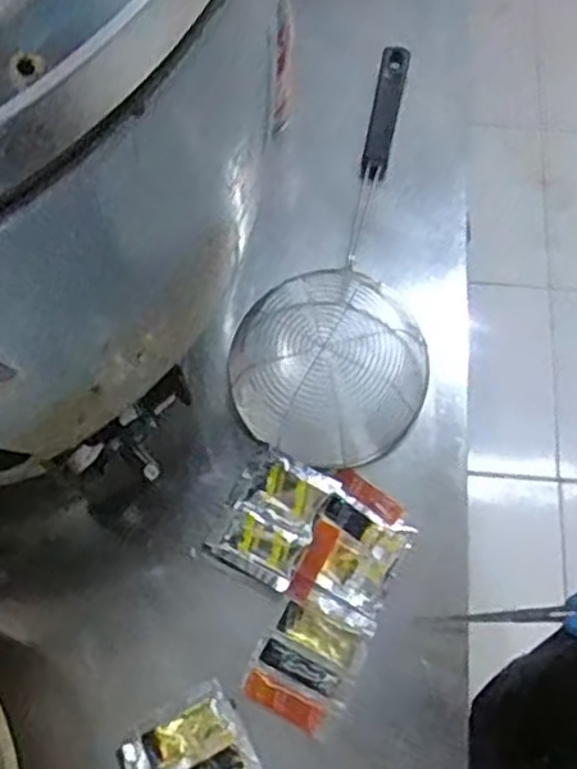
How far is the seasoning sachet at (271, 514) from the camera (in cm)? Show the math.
Edge pixels: (297, 465), (242, 574)
Real span ≈ 8.8 cm
Span in the image = √((297 − 242)² + (574 − 465)²) = 122 px
Focal length ≈ 810 px
Distance = focal length × real span / span in the image = 810 × 8.8 / 122 = 58.4 cm
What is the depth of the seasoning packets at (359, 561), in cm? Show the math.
Edge pixels: (354, 472), (295, 601)
Real span ≈ 10.2 cm
Span in the image = √((354 − 295)² + (601 − 472)²) = 142 px
Distance = focal length × real span / span in the image = 810 × 10.2 / 142 = 58.2 cm
